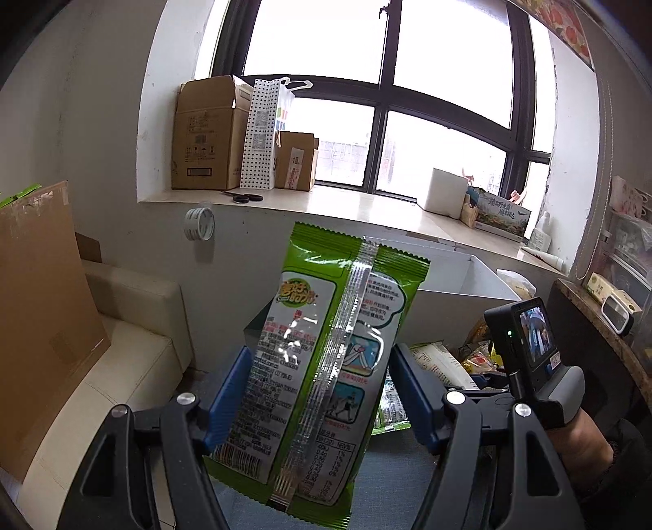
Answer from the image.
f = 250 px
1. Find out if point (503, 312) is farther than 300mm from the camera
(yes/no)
no
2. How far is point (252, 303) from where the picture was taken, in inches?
About 27.8in.
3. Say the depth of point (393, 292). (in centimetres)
Point (393, 292) sits about 11.8cm away.
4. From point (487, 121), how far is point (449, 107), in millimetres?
Estimated: 214mm.
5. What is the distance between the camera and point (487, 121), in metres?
Its depth is about 0.804m.
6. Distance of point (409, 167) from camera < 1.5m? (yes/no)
yes
